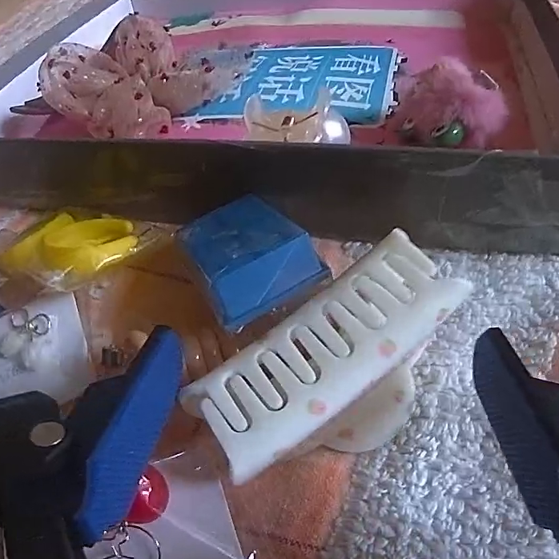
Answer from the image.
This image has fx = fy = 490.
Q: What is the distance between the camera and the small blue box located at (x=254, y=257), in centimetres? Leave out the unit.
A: 12.4
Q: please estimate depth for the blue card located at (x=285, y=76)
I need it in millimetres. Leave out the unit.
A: 248
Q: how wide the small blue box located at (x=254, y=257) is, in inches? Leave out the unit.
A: 1.1
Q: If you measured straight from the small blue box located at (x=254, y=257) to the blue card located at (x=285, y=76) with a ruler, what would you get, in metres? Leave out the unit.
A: 0.148
